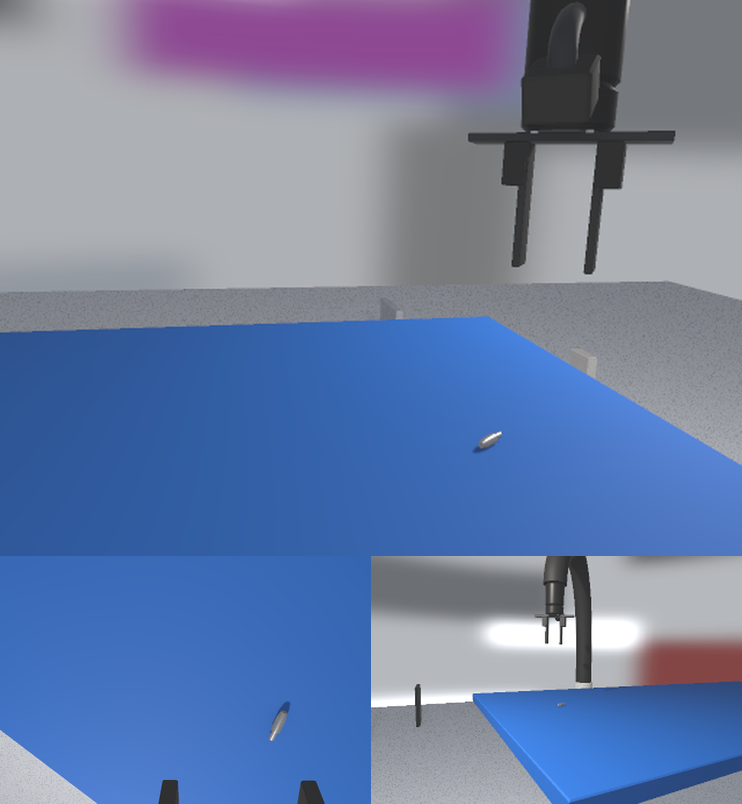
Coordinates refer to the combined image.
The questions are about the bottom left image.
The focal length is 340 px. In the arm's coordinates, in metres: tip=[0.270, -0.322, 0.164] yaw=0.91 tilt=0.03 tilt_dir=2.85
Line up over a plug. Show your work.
Plug: pixel (278, 724)
Spot straight below the gripper: (224, 641)
Error right in the picture ≈ 0.052 m
Error up in the picture ≈ -0.078 m
Picture right, in the arm's axes = (cos(yaw), sin(yaw)) = (cos(0.91), sin(0.91)) = (0.614, 0.790)
Picture up, in the arm's axes = (-sin(yaw), cos(yaw)) = (-0.790, 0.614)
Move = error right × picture right + error up × picture up = 0.052 × (0.614, 0.790) + (-0.078) × (-0.790, 0.614) = (0.094, -0.007) m
Target = tip + move = (0.270, -0.322) + (0.094, -0.007) = (0.364, -0.329) m
Distance to move = √(0.094² + (-0.007)²) = 0.094 m
Lined up before moving (within 0.02 m)? 0.094 ≥ 0.02, so no
